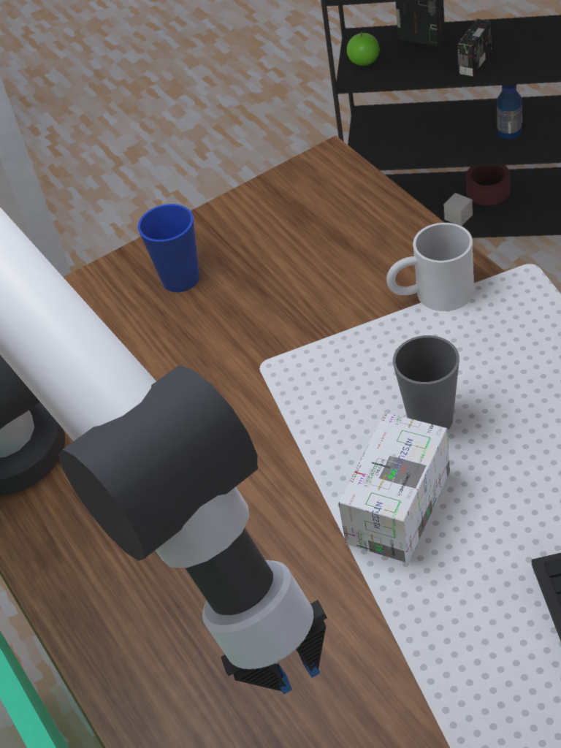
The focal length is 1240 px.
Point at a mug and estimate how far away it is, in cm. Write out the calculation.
Position in the image: (439, 277)
Opposite edges: (430, 225), (430, 307)
Size in pixels = 307 - 225 = 82 px
Real size ≈ 9.6 cm
Depth = focal length * real size / size in pixels = 1240 * 9.6 / 82 = 145.2 cm
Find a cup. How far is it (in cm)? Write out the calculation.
Position in the image: (428, 367)
Opposite edges: (419, 420), (428, 335)
Size in pixels = sqrt((428 - 419)^2 + (420 - 335)^2) = 85 px
Real size ≈ 9.0 cm
Depth = focal length * real size / size in pixels = 1240 * 9.0 / 85 = 131.3 cm
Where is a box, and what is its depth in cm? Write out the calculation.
Position in the image: (395, 486)
Opposite edges: (365, 549), (423, 422)
Size in pixels = sqrt((423 - 365)^2 + (549 - 422)^2) = 140 px
Real size ≈ 14.0 cm
Depth = focal length * real size / size in pixels = 1240 * 14.0 / 140 = 124.0 cm
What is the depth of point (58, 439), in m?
1.37
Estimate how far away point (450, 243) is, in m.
1.46
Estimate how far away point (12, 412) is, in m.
1.31
